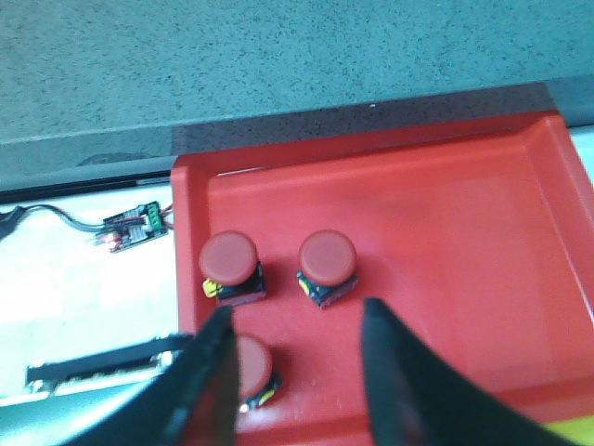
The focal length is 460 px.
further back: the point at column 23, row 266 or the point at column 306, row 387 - The point at column 23, row 266.
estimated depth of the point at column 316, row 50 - 36 cm.
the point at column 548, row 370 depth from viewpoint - 33 cm.
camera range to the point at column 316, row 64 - 35 cm.
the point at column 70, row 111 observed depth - 34 cm.
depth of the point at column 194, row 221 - 37 cm.
